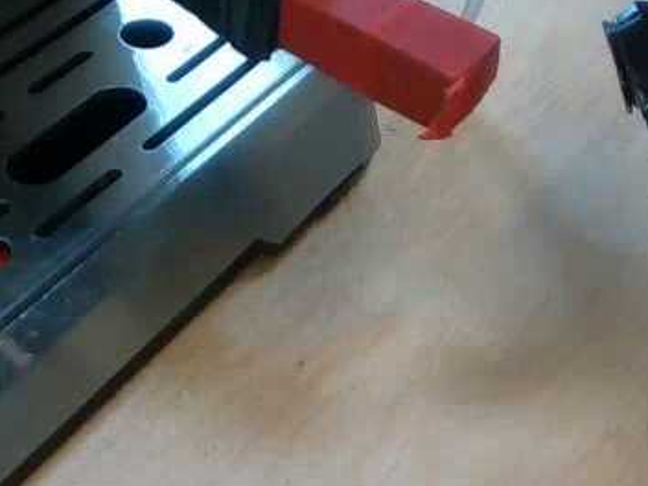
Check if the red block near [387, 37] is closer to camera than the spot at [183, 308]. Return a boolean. True
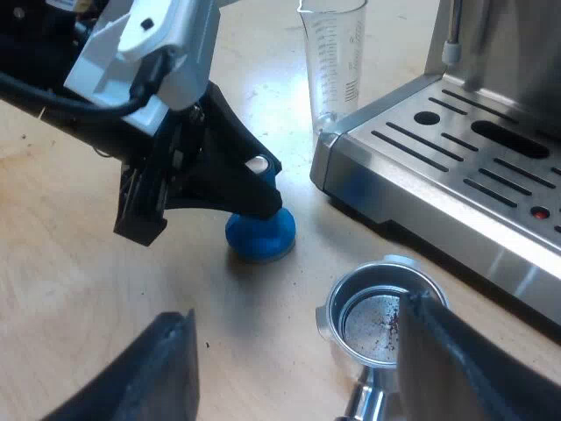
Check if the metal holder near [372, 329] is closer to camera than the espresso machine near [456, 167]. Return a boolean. True
